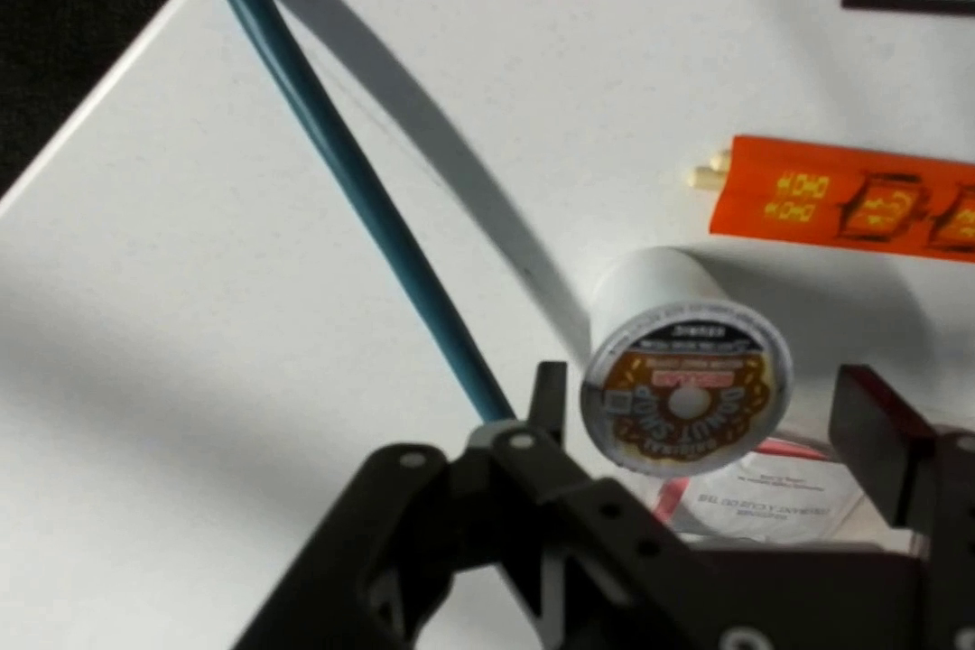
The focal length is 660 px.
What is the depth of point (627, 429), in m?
0.159
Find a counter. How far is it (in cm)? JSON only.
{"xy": [194, 316], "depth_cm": 18.4}
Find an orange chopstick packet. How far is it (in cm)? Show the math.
Pixel: (942, 205)
Opposite edges: (929, 257), (940, 160)
Apparent size = sqrt((940 - 929)**2 + (257 - 160)**2) = 98 px
Real size ~ 2.7 cm
Depth = focal length * real size / apparent size = 660 * 2.7 / 98 = 18.2 cm
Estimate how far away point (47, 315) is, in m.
0.181
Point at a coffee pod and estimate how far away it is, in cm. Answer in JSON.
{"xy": [687, 365], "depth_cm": 15.2}
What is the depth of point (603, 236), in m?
0.179
